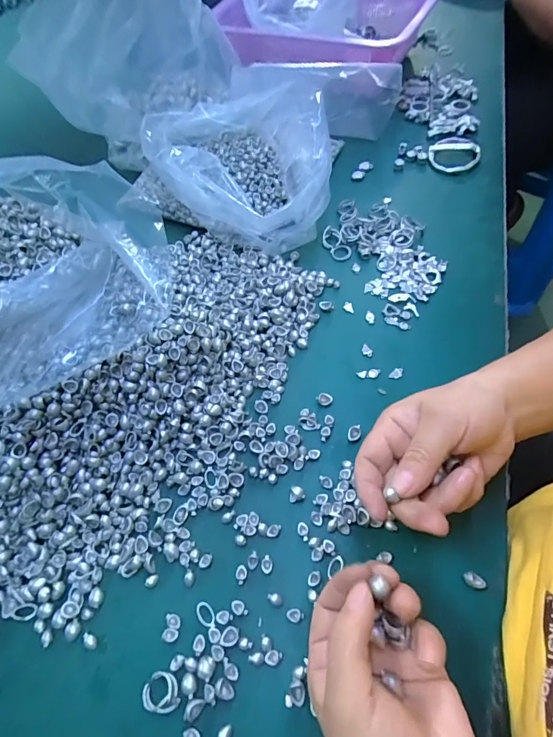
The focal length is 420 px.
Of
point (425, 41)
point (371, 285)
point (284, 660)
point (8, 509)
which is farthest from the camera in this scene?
point (425, 41)

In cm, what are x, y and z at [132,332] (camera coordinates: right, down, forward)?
(-12.8, -3.2, 37.1)

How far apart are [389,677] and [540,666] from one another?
7.3 cm

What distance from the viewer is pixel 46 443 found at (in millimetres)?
324

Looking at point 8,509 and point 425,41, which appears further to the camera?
point 425,41

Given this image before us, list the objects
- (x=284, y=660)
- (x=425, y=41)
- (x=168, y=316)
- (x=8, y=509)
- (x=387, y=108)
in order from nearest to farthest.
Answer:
(x=284, y=660), (x=8, y=509), (x=168, y=316), (x=387, y=108), (x=425, y=41)

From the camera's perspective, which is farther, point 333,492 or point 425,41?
point 425,41

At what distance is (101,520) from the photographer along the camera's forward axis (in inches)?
12.37

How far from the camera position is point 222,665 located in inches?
10.43

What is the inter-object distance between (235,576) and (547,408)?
0.244m

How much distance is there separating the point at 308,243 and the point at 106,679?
407mm

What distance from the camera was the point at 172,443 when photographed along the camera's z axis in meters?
0.346

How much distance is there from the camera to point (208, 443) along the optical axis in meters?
0.342

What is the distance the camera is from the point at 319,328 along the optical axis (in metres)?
0.398

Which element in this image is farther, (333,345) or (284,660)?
(333,345)

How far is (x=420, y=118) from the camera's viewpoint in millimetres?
537

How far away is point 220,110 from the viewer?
1.570 ft

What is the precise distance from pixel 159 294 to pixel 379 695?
326 millimetres

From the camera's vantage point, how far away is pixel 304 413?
350mm

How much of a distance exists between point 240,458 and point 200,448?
0.113 feet

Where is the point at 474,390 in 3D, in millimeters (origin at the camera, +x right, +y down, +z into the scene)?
(127, 14, 267)

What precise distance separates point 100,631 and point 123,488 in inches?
3.72

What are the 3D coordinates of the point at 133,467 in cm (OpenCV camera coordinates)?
(-11.5, 8.0, 33.6)
